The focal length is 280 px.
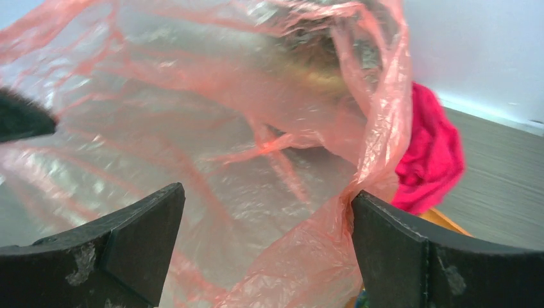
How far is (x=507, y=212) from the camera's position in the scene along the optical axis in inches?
22.41

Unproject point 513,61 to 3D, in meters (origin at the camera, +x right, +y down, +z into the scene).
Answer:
(0.500, -0.195, 0.561)

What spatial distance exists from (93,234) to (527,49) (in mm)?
751

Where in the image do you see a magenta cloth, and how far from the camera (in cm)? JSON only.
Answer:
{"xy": [433, 154], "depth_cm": 55.8}

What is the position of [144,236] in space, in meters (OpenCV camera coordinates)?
(-0.046, 0.029, 0.102)

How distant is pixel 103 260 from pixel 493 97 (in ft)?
2.705

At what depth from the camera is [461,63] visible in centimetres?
60.8

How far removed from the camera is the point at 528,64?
0.555m

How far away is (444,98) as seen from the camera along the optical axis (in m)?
0.695

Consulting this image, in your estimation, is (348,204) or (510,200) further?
(510,200)

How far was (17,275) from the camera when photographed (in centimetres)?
5.2

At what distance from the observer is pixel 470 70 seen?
2.010ft

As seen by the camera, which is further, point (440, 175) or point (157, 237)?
point (440, 175)

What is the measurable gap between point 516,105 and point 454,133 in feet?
0.688

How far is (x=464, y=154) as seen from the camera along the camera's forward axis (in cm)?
62.6

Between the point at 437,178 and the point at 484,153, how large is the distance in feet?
0.613

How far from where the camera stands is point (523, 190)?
23.17 inches

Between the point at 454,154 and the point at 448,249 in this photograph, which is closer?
the point at 448,249
